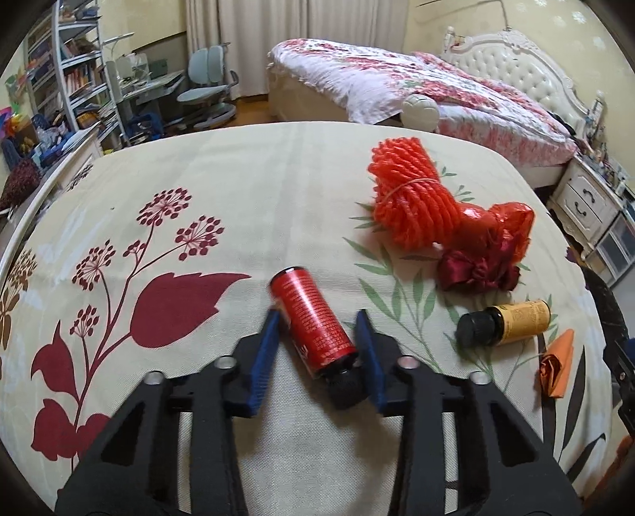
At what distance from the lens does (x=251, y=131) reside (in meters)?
0.280

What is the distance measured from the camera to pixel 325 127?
284mm

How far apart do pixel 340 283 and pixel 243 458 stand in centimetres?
10.8

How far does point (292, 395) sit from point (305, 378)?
0.035 feet

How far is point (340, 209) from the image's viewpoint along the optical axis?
18.1 centimetres

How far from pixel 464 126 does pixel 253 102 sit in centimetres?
245.6

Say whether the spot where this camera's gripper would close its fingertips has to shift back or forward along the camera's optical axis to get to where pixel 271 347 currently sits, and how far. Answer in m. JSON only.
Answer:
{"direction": "back", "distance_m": 0.030}

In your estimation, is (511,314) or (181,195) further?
(181,195)

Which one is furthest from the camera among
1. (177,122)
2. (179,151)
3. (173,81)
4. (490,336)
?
(177,122)

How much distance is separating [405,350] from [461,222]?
0.088 meters

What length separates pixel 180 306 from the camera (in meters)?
0.128

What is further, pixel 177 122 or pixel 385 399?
pixel 177 122

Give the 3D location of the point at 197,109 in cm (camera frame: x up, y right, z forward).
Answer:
(149.6, -123.1, 194.1)

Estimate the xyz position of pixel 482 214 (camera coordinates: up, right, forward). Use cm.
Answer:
(2.9, 11.1, 13.7)

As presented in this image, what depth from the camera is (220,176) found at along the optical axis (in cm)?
21.2

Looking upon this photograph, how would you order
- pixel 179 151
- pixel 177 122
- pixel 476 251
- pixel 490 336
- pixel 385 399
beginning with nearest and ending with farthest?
pixel 385 399
pixel 490 336
pixel 476 251
pixel 179 151
pixel 177 122

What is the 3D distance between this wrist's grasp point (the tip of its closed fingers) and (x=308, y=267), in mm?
33

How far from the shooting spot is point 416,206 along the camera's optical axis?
0.128 metres

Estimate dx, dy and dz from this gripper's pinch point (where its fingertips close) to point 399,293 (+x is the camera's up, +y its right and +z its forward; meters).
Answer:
(0.013, 0.048, 0.007)

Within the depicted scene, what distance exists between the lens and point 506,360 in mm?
107

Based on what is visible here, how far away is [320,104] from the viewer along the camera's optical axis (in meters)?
0.785

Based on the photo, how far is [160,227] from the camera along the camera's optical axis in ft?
0.561

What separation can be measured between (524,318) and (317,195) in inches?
6.77

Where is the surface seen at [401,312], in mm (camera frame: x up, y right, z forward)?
(-31, 46, 129)

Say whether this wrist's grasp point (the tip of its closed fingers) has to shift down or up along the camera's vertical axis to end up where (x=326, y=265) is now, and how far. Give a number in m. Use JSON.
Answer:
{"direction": "up", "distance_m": 0.029}

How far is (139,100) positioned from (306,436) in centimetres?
215.7
